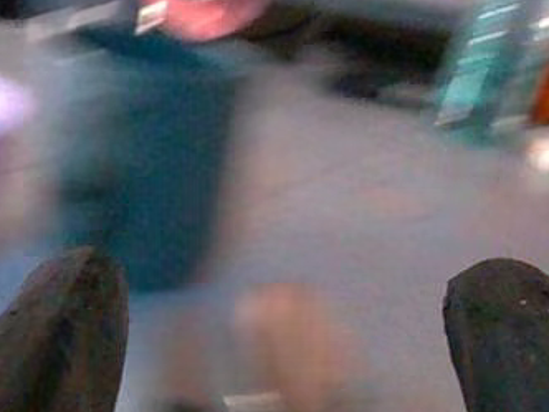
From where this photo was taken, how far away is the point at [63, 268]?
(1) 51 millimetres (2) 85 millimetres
2
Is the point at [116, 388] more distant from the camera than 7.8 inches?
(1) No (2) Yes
1
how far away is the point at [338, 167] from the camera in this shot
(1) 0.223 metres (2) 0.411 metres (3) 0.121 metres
2
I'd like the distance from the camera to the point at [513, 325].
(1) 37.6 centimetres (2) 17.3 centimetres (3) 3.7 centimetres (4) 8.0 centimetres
4
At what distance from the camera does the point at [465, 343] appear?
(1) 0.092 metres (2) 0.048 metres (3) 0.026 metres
1
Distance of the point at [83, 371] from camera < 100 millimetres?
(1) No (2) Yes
2
